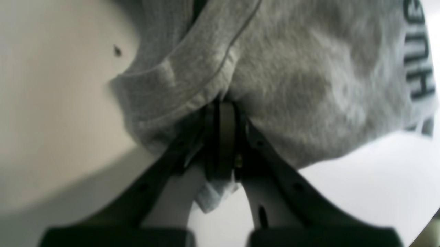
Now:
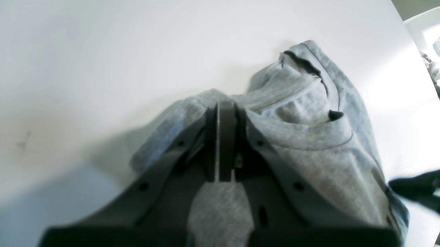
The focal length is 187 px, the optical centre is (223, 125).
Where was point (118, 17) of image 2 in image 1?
out of view
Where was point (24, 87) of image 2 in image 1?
out of view
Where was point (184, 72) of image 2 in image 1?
out of view
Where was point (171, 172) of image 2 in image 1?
on the gripper
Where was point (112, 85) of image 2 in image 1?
out of view
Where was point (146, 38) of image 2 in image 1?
out of view
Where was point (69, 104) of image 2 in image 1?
out of view
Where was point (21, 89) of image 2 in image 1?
out of view
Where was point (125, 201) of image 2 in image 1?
on the gripper
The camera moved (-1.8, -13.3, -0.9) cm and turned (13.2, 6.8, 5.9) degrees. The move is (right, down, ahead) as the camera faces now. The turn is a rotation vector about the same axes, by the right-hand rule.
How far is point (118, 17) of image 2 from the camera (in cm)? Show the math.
In image 1: out of view, so can't triangulate
Estimated depth: about 14.9 cm
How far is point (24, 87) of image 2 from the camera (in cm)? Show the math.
In image 1: out of view, so can't triangulate
Estimated depth: about 11.4 cm
